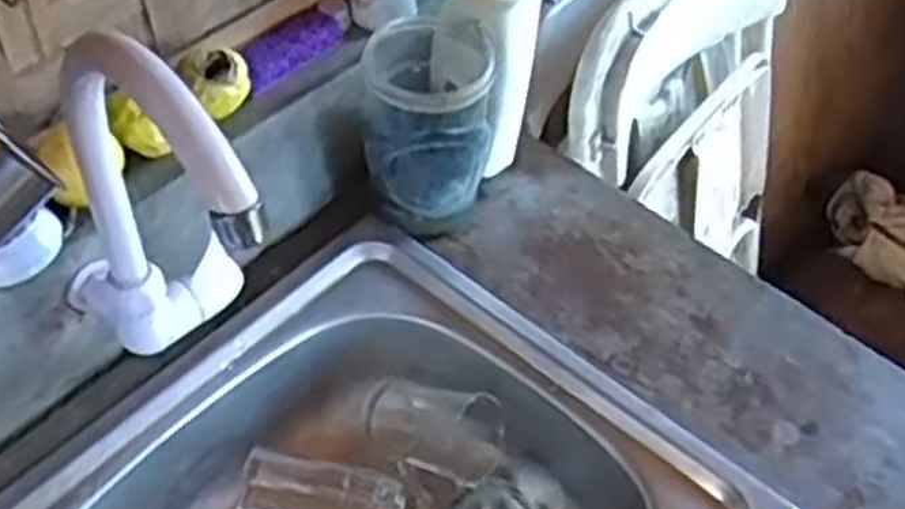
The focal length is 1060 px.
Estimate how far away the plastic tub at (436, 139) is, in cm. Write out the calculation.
Opposite edges: (428, 15), (428, 235)
Physical size ~ 17.4 cm
Size in pixels = 235 - 15 = 220 px
Depth = focal length * physical size / size in pixels = 1060 * 17.4 / 220 = 83.8 cm
